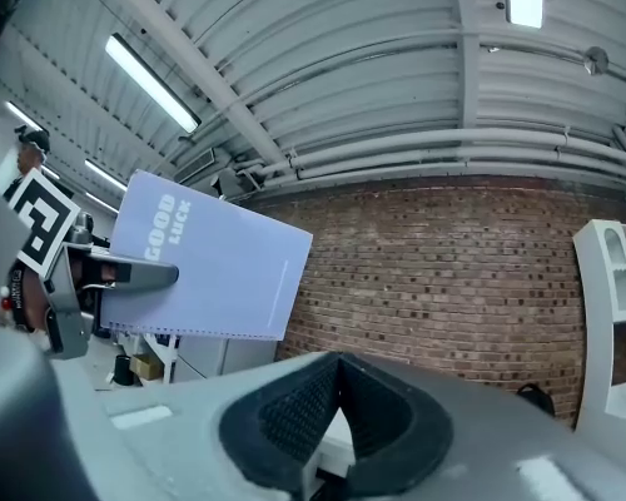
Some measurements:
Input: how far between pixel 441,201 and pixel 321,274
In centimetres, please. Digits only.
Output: 118.3
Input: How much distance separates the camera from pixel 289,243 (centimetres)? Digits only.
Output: 28.6
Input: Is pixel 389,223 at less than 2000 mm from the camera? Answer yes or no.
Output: yes
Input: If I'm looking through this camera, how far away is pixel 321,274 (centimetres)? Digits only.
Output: 157.7
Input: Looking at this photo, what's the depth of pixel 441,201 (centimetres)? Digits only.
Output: 131.2
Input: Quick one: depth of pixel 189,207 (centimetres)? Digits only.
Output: 21.7
